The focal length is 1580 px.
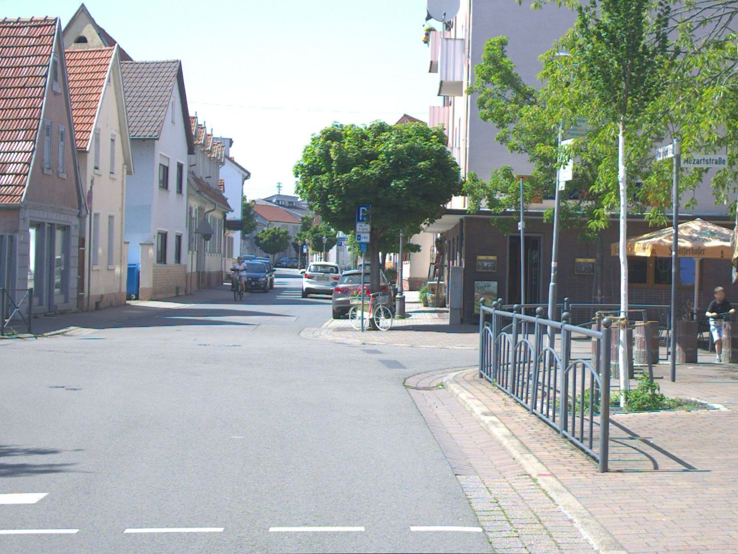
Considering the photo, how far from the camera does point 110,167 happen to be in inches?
1845

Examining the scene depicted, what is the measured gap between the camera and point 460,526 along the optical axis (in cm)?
873

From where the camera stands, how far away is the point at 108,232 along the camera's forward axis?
4707 centimetres

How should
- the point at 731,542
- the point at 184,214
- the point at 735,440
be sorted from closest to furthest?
1. the point at 731,542
2. the point at 735,440
3. the point at 184,214

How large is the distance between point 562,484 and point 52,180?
30.4 metres

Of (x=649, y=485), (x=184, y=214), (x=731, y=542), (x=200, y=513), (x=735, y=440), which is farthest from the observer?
(x=184, y=214)

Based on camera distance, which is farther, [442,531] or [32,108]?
[32,108]

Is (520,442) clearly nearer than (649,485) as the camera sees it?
No

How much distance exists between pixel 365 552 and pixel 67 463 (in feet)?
15.0

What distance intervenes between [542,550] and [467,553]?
0.38 metres

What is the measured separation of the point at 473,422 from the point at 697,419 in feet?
7.56

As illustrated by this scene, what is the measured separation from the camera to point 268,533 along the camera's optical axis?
8.54 metres

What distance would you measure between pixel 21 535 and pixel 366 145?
95.9 ft

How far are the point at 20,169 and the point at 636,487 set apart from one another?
29990mm

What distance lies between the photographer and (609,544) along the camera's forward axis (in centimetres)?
823

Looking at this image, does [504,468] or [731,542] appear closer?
[731,542]

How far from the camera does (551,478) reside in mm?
10644

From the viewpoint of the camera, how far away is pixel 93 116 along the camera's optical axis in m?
45.6

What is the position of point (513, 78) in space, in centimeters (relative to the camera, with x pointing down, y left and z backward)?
(-435, -319, -3484)

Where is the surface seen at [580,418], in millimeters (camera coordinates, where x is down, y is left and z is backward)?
(1313, -1979, -14796)

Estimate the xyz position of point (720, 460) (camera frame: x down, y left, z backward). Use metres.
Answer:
(1.32, -2.53, -11.36)

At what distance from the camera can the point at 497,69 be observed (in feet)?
116

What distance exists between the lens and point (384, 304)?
126 ft
